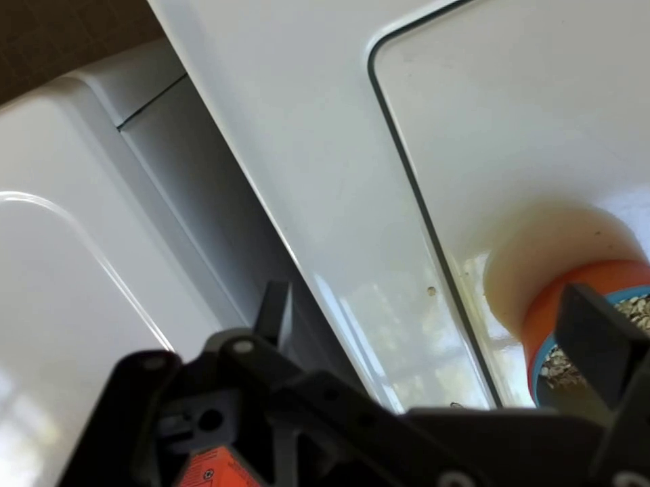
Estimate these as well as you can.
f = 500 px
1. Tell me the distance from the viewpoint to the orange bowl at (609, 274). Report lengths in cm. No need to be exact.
30 centimetres
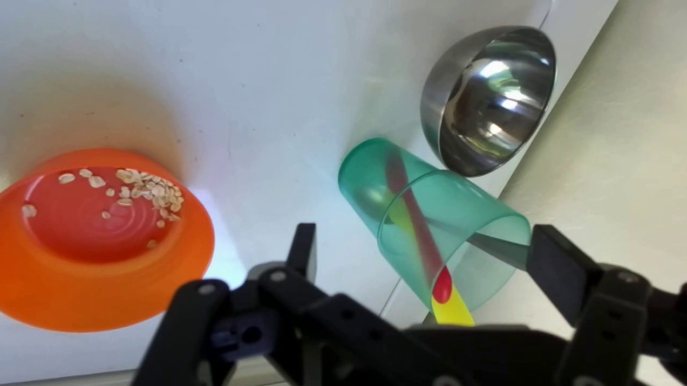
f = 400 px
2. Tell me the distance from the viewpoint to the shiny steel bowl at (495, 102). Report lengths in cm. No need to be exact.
33 centimetres
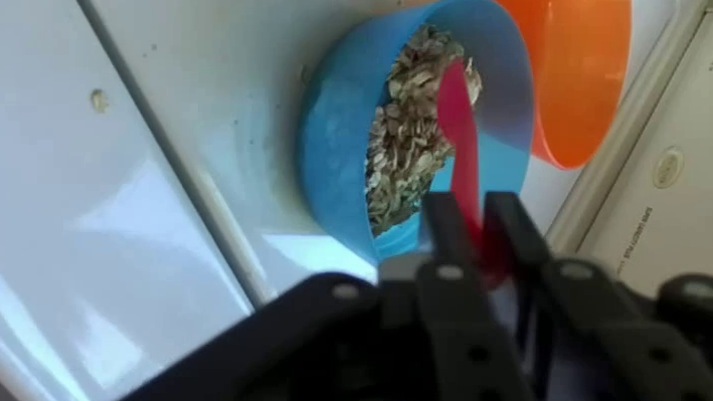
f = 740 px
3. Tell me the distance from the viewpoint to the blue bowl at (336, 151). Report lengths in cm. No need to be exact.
26 centimetres
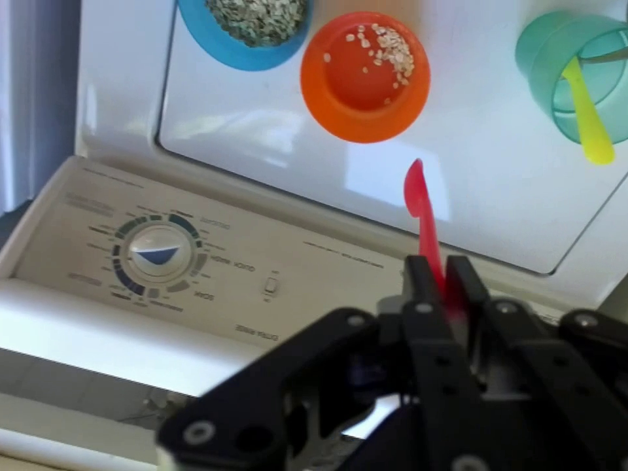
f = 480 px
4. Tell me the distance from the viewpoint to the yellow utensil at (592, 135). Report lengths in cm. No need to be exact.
34 centimetres
